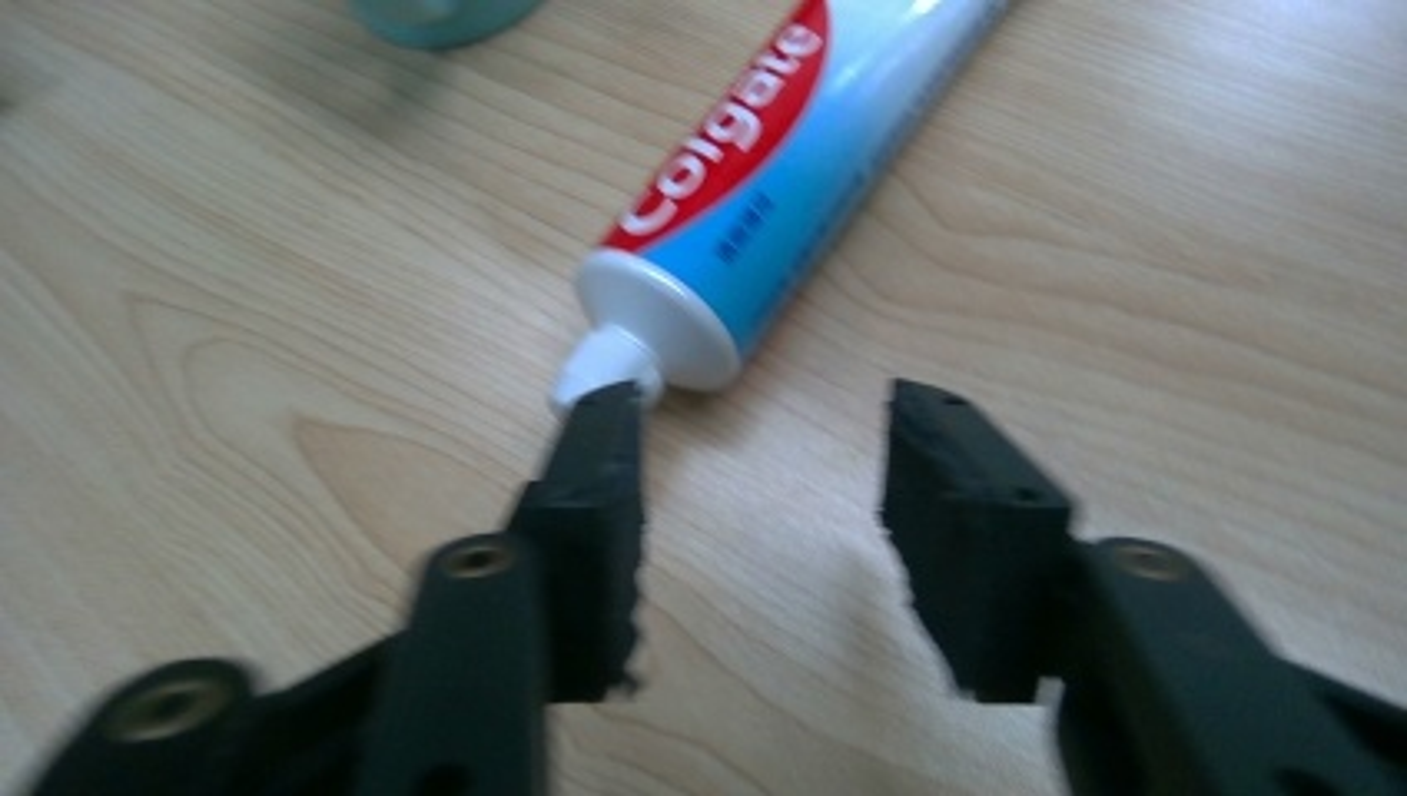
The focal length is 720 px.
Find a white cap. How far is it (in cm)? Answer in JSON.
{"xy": [612, 359], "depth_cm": 13.4}
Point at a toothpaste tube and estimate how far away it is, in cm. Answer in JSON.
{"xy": [711, 250], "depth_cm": 13.4}
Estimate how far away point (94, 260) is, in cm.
20.2
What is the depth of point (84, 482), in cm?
17.0
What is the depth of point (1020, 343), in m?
0.157
